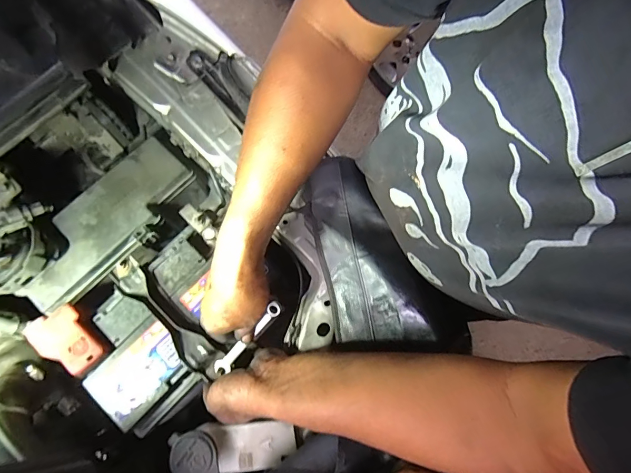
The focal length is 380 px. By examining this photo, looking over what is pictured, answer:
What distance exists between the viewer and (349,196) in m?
0.460

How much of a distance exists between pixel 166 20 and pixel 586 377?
580mm

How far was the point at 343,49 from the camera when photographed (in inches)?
13.03

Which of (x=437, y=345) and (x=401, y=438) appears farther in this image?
(x=437, y=345)

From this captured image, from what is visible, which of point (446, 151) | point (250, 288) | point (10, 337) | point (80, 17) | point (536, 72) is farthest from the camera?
point (10, 337)

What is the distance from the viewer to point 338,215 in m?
0.462

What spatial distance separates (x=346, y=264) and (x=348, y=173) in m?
0.110

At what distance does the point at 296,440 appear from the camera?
436mm

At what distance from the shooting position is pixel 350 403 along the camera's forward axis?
358mm

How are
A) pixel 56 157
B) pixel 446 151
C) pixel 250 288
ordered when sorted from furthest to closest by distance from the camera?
pixel 56 157, pixel 250 288, pixel 446 151

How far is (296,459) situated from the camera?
405 millimetres

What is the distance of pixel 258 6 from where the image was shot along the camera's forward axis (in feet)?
6.074

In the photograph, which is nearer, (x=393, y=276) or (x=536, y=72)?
(x=536, y=72)

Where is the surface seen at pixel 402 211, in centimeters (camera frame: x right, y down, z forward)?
(8.5, -2.5, 37.3)

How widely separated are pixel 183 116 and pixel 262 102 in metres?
0.235

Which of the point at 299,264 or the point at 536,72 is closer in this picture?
the point at 536,72

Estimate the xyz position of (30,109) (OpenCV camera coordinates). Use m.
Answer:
(-0.306, -0.136, 0.409)

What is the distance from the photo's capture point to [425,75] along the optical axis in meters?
0.287

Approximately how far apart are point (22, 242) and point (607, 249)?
0.651m

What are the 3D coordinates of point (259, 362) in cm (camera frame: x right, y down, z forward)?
(-6.5, 14.5, 43.8)

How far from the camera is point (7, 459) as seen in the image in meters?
0.417

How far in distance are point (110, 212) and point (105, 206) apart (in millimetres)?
12

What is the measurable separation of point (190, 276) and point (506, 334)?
1.383 ft
